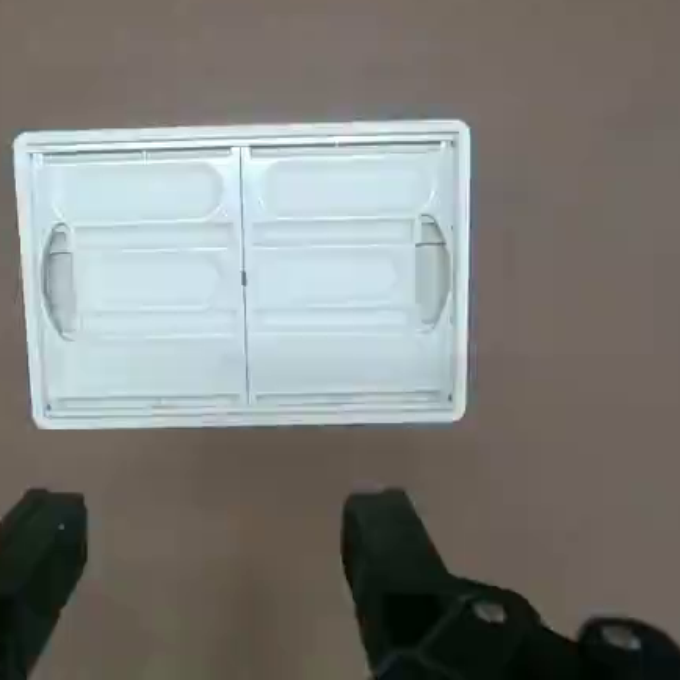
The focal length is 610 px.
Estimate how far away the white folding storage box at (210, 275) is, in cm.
57.7
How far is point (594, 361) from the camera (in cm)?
59.7
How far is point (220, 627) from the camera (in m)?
0.64
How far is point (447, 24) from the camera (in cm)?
57.4
